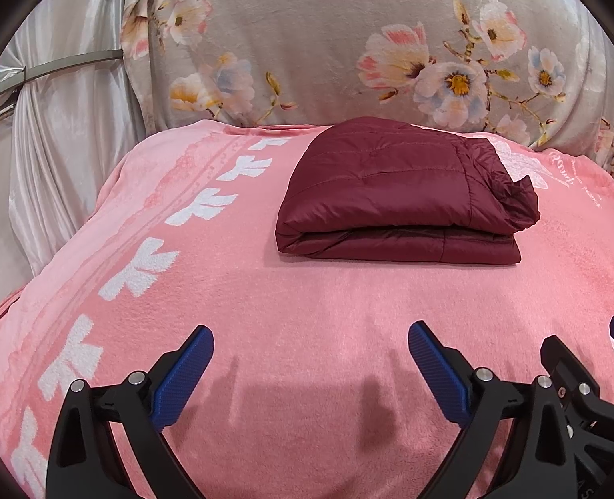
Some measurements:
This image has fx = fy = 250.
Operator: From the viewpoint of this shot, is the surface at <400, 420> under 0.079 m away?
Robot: No.
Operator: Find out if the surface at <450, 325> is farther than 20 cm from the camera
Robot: No.
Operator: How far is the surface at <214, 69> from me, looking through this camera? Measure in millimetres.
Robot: 500 mm.
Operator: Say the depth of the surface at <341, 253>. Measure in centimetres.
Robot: 21.6 cm.
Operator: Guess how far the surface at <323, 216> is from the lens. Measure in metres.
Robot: 0.197 m.
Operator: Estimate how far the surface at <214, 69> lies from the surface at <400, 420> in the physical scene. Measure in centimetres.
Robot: 76.7 cm.
